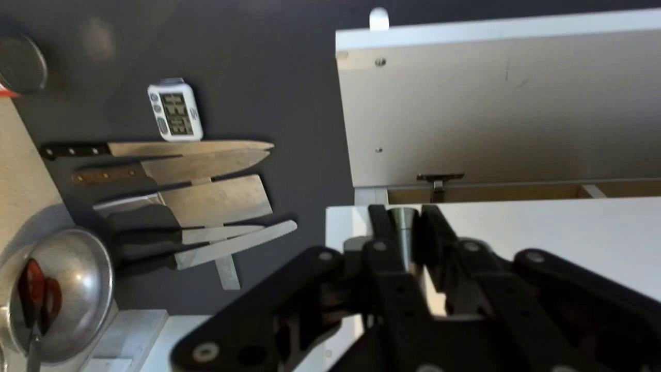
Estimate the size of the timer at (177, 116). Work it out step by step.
Physical size ≈ 8.8 cm
Endpoints: (166, 79), (185, 141)
Apparent size = √((185 - 166)² + (141 - 79)²) = 65 px
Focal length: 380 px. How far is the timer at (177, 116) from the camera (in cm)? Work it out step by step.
Distance = focal length · physical size / apparent size = 380 · 8.8 / 65 = 51.4 cm
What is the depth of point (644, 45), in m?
0.310
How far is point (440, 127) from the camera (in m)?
0.432
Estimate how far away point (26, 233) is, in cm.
57.7
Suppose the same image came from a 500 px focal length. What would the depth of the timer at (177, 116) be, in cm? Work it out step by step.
Distance = focal length · physical size / apparent size = 500 · 8.8 / 65 = 67.7 cm
